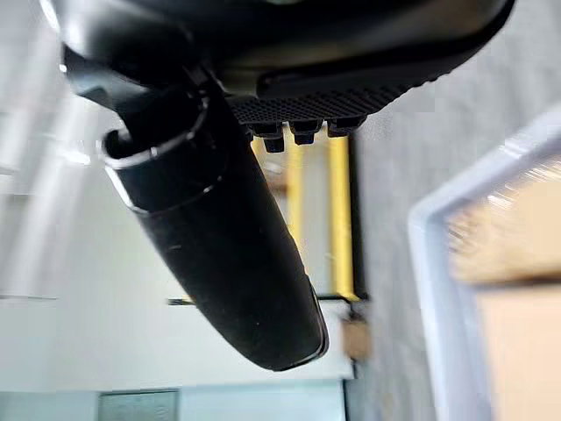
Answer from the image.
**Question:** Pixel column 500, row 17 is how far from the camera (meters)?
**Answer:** 0.050 meters.

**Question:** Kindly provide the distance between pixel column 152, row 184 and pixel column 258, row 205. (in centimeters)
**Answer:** Just about 2.3 centimeters.

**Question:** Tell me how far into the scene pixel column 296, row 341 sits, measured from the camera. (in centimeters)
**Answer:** 8.5 centimeters from the camera.

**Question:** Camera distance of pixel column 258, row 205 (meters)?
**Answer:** Depth: 0.064 meters.

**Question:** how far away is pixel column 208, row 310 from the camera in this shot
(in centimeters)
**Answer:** 7.5 centimeters or so.

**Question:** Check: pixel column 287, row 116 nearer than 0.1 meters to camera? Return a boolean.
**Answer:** True

